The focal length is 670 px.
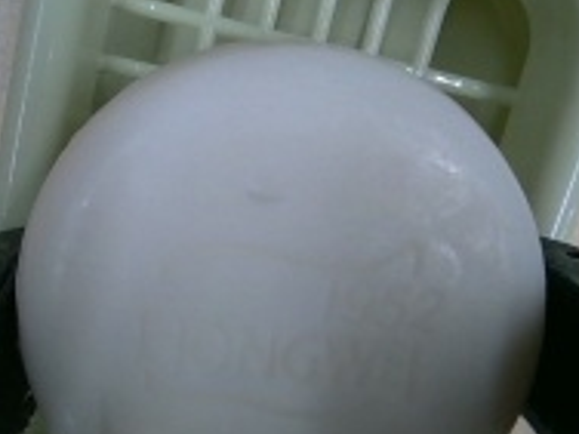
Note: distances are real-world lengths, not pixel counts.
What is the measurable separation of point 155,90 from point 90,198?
0.046 ft

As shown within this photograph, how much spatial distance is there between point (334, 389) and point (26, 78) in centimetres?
5.8

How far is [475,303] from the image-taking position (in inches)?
2.95

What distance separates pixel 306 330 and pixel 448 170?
0.89 inches

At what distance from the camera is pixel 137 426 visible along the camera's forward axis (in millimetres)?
74

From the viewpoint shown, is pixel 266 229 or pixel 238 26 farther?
pixel 238 26

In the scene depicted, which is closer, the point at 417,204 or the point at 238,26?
the point at 417,204

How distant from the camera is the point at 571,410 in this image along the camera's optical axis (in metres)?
0.09

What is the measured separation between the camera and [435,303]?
0.242 feet

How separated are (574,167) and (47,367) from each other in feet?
0.26

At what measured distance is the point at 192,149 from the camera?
70mm

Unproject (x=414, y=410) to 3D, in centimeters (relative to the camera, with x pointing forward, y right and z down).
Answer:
(7.6, 1.4, 2.2)

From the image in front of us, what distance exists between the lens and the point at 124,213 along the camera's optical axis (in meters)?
0.07

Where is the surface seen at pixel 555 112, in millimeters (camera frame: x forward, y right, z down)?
(103, 38, -15)

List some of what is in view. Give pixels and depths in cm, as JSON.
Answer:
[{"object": "green slotted tray", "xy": [577, 32], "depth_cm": 10.0}, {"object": "white ball", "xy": [278, 303], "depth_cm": 7.2}]

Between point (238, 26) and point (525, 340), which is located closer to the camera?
point (525, 340)

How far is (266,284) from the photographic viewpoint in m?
0.07

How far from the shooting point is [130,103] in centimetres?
7.3
